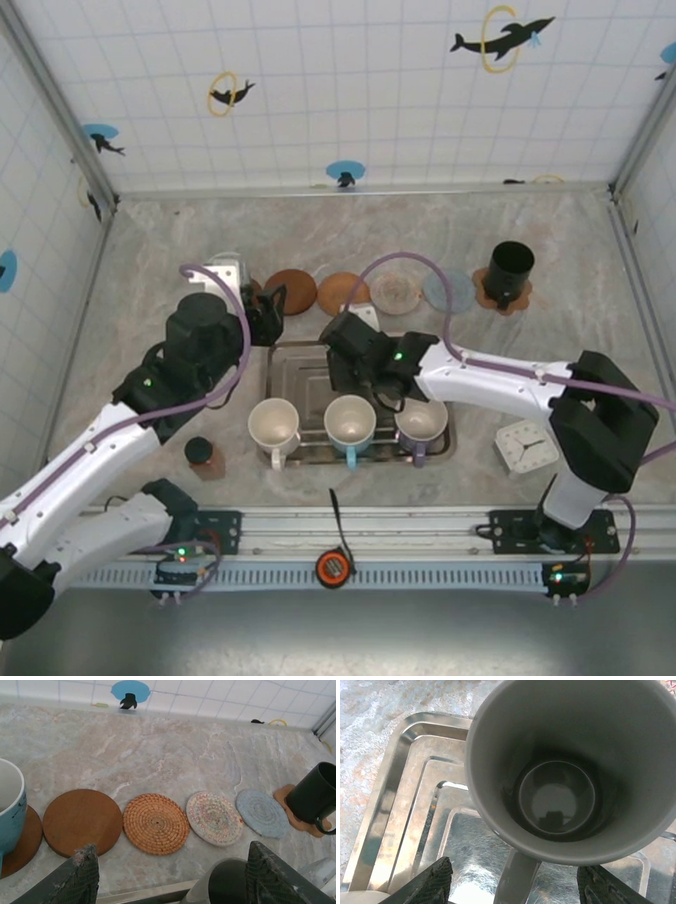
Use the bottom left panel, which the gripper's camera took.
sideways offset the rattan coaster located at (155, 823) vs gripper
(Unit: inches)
0.9 inches to the left
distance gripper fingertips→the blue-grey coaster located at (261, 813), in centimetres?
43.4 centimetres
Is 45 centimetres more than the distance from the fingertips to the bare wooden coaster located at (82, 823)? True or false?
true
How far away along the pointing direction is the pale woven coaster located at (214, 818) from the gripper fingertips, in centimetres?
28.7 centimetres
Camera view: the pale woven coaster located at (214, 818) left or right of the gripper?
right
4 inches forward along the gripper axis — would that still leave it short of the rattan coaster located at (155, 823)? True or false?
true
